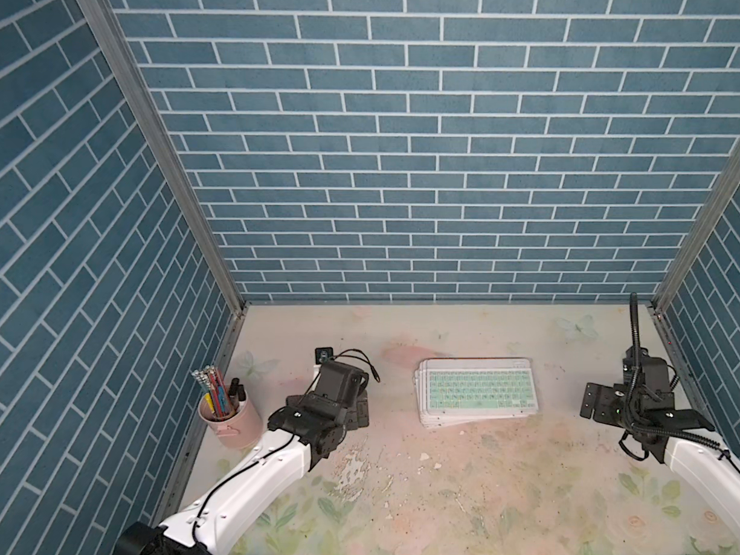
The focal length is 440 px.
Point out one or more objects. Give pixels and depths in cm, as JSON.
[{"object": "green key keyboard", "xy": [453, 387], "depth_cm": 102.3}, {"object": "white key keyboard", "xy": [429, 421], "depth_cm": 98.6}]
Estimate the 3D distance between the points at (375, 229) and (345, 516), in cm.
65.5
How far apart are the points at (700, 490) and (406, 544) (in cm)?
51.6
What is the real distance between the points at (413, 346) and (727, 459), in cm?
74.4
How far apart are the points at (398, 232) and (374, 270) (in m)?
0.144
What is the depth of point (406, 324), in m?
1.202
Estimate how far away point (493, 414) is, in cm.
99.3
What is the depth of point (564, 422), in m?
1.004
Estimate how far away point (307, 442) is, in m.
0.570
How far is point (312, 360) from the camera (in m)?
1.115
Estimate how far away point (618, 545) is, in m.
0.838
